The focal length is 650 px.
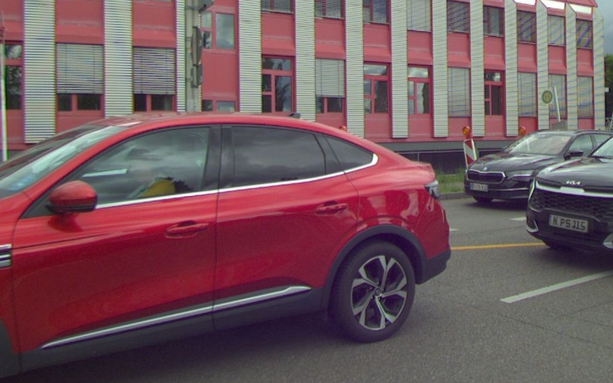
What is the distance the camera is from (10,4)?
1953cm

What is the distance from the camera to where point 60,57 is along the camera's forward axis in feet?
65.4

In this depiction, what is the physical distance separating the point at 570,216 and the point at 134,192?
479 centimetres

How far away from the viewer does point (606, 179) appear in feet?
21.2

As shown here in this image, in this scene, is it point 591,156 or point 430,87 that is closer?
point 591,156

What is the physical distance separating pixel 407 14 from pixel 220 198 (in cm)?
2297

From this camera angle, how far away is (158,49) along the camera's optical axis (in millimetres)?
20926

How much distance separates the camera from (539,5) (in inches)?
1138

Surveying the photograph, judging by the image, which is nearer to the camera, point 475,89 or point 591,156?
point 591,156

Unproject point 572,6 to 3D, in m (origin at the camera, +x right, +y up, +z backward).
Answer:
(13.11, 8.69, -30.04)

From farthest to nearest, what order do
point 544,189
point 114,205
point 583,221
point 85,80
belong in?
point 85,80 > point 544,189 > point 583,221 > point 114,205

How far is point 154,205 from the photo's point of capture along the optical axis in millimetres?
3796

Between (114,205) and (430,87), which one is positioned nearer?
(114,205)

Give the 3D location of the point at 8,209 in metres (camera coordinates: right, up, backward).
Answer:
(-1.47, -0.07, -3.45)

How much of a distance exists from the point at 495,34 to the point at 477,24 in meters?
1.35

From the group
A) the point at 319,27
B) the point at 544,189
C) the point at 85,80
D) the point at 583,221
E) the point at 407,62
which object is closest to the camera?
the point at 583,221

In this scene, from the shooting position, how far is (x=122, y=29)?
20385mm

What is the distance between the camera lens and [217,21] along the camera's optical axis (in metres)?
25.5

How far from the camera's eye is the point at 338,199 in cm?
433

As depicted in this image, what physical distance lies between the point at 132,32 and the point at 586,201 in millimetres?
16960

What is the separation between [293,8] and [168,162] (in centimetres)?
1970

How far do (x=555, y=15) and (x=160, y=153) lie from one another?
29.4 meters

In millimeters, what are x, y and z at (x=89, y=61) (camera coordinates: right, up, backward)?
(-6491, 3842, -20194)
